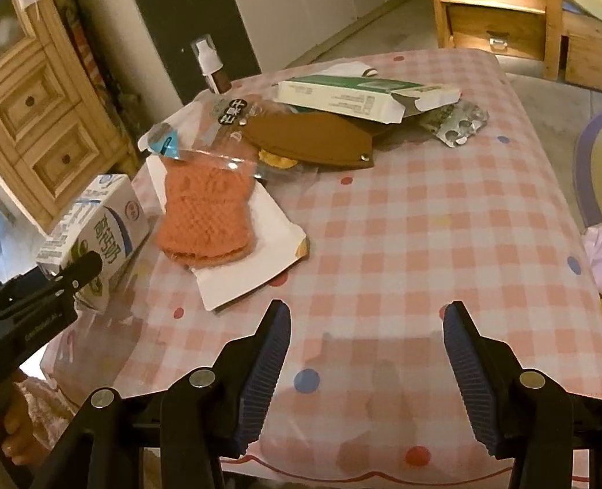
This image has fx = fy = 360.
Looking through the camera, point [94, 16] is about 100.8cm away.
Between point [541, 389] and point [347, 239], the lens is nearest to point [541, 389].
Point [452, 254] sits 20.6cm from the camera.
Looking through the camera, point [542, 14] is about 79.6cm away.
In camera coordinates, point [113, 251] has a depth of 26.8cm.
The image puts point [466, 325] at a depth of 9.3cm.
The distance from point [347, 239] to point [452, 254] is 7.2cm.
